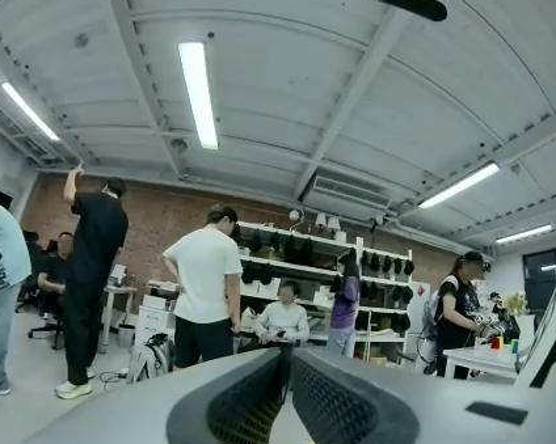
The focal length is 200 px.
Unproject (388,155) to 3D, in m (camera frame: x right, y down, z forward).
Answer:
(1.437, -0.918, 2.385)

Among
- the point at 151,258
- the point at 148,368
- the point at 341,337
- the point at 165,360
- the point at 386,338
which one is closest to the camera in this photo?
the point at 148,368

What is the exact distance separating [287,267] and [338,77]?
217.6 cm

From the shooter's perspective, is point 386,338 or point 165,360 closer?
point 165,360

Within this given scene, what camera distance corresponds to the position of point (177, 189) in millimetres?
3286

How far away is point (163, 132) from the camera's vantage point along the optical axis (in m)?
2.294

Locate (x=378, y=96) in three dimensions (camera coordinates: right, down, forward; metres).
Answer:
(0.965, -1.279, 1.712)

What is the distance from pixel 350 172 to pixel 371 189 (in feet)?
1.831

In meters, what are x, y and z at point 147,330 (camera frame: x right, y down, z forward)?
(-1.697, 1.334, 2.038)

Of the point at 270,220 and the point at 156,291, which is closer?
the point at 156,291

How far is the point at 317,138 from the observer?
7.878 ft

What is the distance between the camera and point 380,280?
2639mm

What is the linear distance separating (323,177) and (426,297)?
2.679 meters

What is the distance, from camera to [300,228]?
319.6 centimetres

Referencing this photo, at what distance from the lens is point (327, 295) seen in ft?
7.914

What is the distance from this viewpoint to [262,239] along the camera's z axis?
2669mm

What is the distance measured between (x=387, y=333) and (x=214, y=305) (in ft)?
8.720

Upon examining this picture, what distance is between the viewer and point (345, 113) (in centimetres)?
177.8

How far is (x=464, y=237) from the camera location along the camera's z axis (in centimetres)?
343.7

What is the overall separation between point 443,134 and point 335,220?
71.57 inches

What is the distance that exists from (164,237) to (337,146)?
2.907 meters

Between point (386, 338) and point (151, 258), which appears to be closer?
point (386, 338)

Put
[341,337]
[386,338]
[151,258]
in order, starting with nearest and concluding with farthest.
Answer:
[341,337]
[386,338]
[151,258]
